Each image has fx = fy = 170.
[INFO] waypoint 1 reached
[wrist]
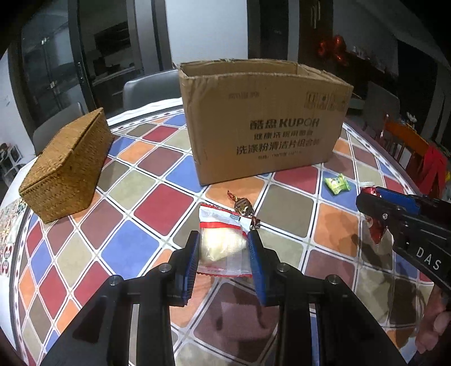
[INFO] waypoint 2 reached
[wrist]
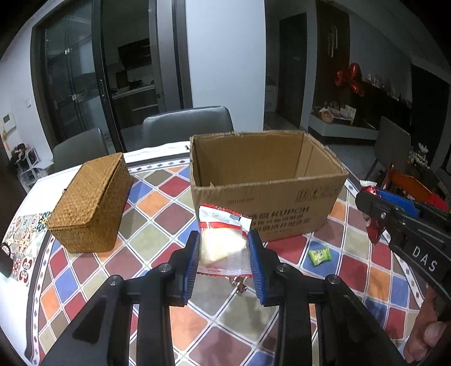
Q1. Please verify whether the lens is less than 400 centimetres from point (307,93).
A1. Yes.

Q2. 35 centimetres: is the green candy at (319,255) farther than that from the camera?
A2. No.

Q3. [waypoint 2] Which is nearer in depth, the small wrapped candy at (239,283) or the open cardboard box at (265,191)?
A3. open cardboard box

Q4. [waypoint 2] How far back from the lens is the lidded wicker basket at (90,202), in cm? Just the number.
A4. 26.6

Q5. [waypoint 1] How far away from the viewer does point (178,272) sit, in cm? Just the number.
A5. 7.4

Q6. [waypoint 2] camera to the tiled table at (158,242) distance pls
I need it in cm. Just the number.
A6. 31.0

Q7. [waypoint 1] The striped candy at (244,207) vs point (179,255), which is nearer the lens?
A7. point (179,255)

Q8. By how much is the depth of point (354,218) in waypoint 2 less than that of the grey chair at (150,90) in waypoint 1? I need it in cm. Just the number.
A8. 19.8

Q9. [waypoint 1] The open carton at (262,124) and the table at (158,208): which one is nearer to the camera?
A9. open carton

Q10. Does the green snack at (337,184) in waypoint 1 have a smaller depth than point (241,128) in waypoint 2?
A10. Yes.

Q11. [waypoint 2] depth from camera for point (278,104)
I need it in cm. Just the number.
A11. 317.6

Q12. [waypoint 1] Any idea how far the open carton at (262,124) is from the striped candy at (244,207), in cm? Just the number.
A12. 9.9

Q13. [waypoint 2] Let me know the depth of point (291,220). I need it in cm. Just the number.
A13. 26.1

